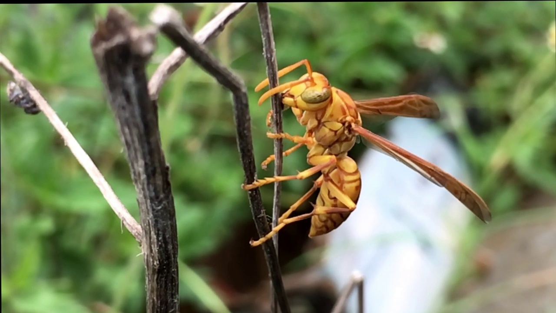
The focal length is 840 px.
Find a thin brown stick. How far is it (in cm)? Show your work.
Position in the image: (142, 147)
Opposite edges: (115, 7), (173, 312)
Size in the image = √((173 - 115)² + (312 - 7)²) = 310 px
Real size ≈ 3.6 cm
Depth = focal length · real size / size in the image = 840 · 3.6 / 310 = 9.8 cm
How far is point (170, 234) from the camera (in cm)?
11.1
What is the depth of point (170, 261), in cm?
11.3
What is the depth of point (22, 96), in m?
0.130
